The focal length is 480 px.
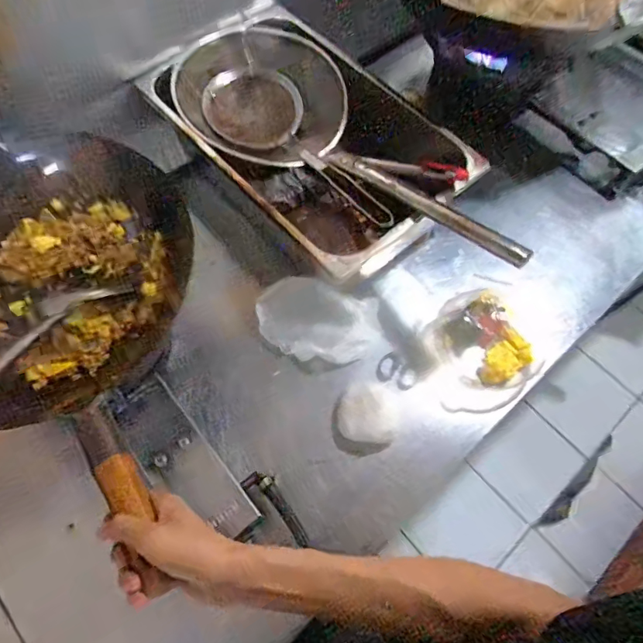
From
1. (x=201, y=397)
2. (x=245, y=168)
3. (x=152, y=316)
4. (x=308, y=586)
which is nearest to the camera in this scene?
(x=308, y=586)

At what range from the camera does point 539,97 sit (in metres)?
0.877

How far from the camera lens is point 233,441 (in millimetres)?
706

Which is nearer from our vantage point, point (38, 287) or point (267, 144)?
point (38, 287)

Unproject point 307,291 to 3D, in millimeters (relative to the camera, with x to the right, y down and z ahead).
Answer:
(-22, -47, 752)

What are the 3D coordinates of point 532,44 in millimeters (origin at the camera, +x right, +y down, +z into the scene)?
(352, -462, 802)

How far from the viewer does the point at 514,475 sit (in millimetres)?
1670

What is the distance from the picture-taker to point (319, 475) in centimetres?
68.5

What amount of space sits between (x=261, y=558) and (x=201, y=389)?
1.173ft

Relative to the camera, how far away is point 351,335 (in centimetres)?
73.8

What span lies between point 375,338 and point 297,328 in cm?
12.3

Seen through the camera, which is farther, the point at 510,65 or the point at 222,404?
the point at 510,65

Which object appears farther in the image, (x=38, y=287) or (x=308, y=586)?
(x=38, y=287)

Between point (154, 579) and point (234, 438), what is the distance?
1.059 feet

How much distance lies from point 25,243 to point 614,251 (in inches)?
37.08

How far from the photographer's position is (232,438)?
2.321 ft

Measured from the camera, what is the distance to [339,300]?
0.739m

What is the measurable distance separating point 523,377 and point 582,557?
3.340 feet

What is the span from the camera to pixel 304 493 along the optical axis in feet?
2.223

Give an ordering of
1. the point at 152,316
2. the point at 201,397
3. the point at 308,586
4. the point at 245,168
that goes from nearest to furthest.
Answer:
the point at 308,586
the point at 152,316
the point at 201,397
the point at 245,168

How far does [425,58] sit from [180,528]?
949mm

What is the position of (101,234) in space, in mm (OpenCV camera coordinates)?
(-306, -121, 667)

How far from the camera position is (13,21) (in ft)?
2.430
